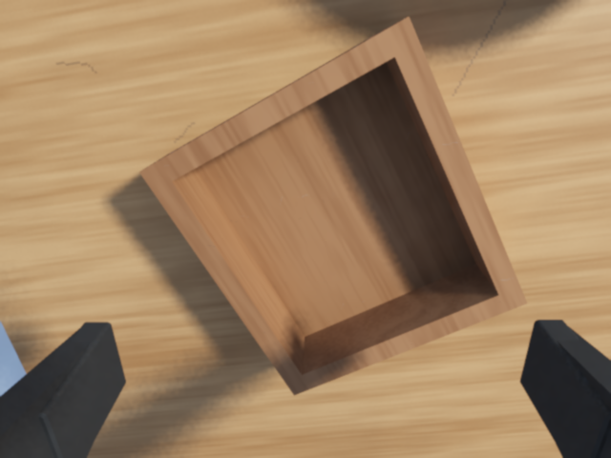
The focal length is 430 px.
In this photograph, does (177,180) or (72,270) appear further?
(72,270)

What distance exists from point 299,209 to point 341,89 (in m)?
0.045

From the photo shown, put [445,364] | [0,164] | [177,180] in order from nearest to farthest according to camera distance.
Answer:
1. [177,180]
2. [0,164]
3. [445,364]

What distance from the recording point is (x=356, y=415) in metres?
0.199

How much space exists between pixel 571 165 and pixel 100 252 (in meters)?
0.181

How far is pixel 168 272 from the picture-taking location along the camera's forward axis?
0.175m

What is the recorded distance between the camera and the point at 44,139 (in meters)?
0.157

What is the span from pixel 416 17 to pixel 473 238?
73 mm

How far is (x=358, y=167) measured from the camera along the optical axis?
15.2 cm

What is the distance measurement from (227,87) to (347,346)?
10.3 centimetres

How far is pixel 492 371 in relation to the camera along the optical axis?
18.6cm

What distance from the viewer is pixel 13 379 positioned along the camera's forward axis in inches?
51.01

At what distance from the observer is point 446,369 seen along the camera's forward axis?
0.614 feet

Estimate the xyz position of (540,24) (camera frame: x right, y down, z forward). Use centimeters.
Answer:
(7.4, -6.5, 13.5)

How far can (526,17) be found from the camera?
135 mm

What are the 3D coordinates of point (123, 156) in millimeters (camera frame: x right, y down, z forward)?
(-67, -27, 158)

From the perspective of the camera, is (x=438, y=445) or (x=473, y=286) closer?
(x=473, y=286)

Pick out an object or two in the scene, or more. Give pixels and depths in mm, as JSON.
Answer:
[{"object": "tray", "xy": [342, 215], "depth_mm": 159}]
